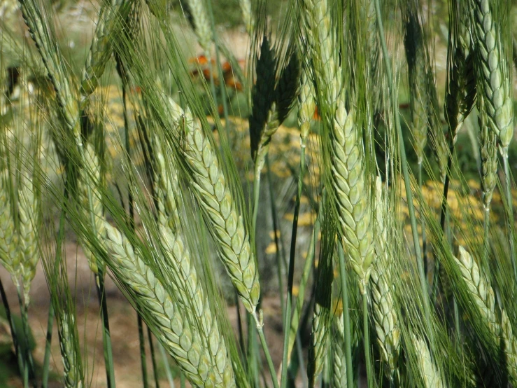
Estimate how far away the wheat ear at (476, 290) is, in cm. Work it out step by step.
Endpoints: (458, 247), (500, 329)
True size ≈ 3.7 cm
Size in pixels = √((500 - 458)² + (329 - 247)²) = 92 px
Focal length ≈ 1530 px
Depth = focal length × true size / size in pixels = 1530 × 3.7 / 92 = 61.5 cm
